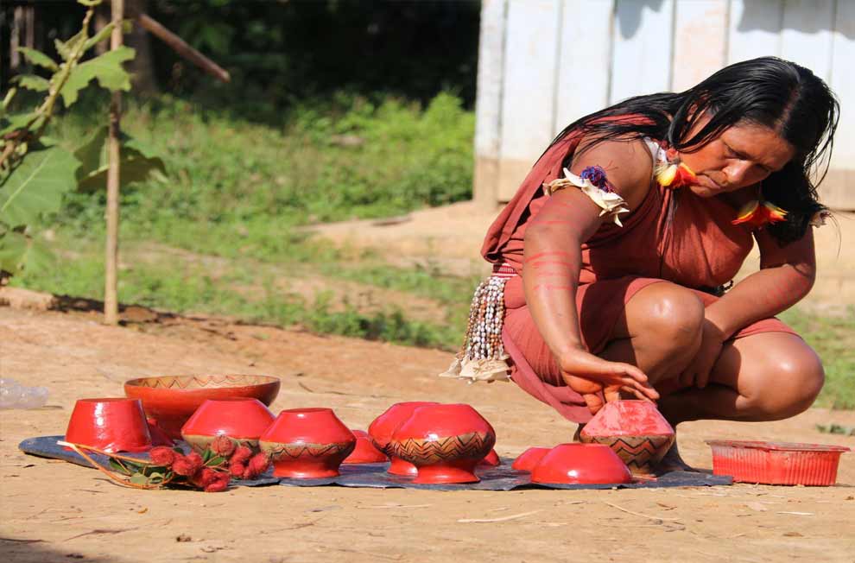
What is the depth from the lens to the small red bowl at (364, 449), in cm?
630.1
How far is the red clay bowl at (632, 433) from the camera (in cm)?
560.9
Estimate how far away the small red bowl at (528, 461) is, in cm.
608.2
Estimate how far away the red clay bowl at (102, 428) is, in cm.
585.9
